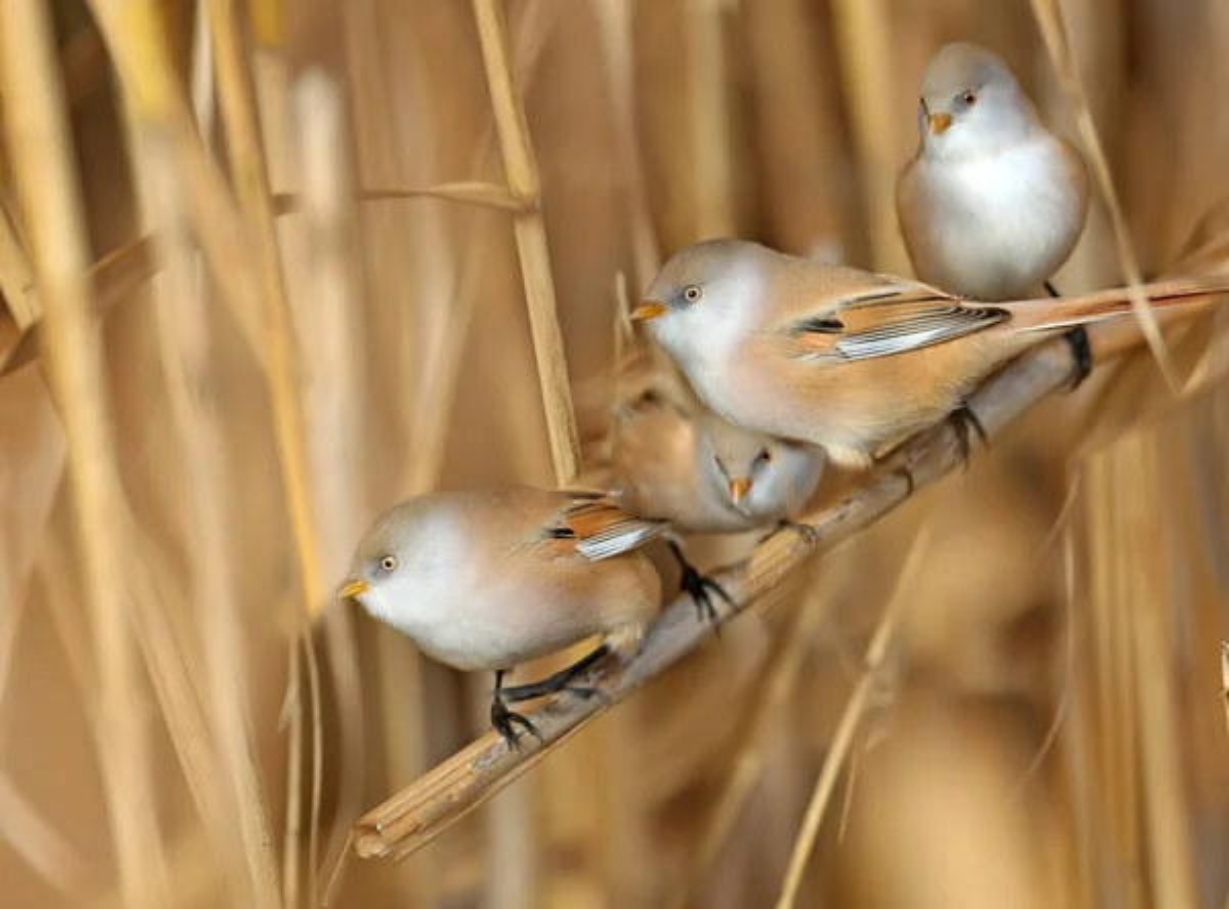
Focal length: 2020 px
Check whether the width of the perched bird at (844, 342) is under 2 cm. nope
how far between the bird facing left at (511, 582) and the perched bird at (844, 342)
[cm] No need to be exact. roughly 10 cm
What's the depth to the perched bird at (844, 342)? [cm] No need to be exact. I'd say 50 cm.
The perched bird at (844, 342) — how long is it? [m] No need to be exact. About 0.15 m, I think.
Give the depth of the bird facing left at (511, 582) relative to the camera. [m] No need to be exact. 0.49 m, roughly.
